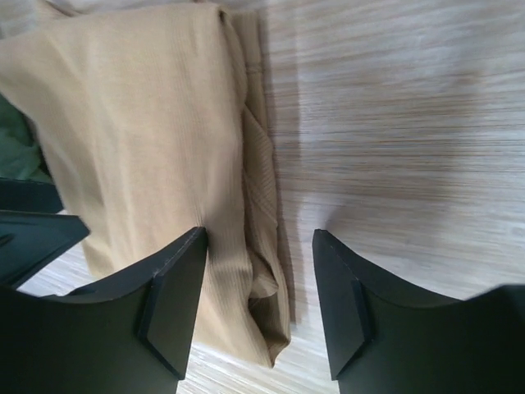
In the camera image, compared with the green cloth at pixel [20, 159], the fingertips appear lower.
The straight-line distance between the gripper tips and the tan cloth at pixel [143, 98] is 8.3 centimetres.
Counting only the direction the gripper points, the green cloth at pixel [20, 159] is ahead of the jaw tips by 9.9 centimetres.
